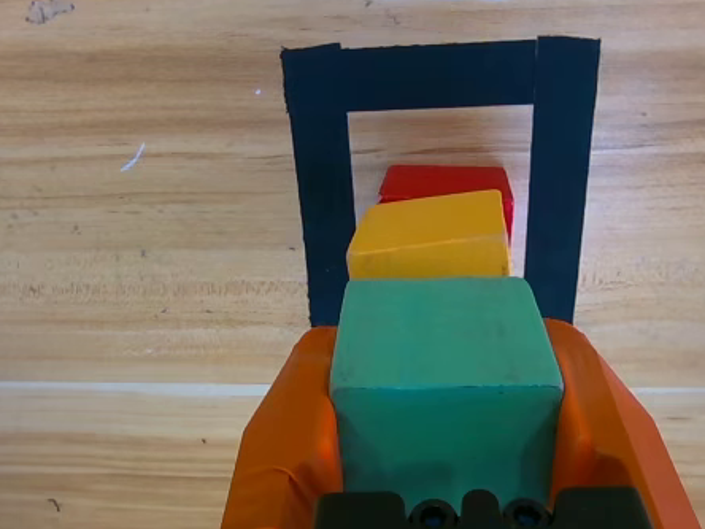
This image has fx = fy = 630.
<question>Distance of pixel (697, 45) from camera < 14 cm?</question>
<answer>nope</answer>
<question>I need to know which of pixel (83, 240) and pixel (529, 15) is farther from the camera.</question>
<answer>pixel (83, 240)</answer>
<question>Is pixel (429, 113) in front of pixel (442, 215), as seen from the camera?</question>
<answer>nope</answer>
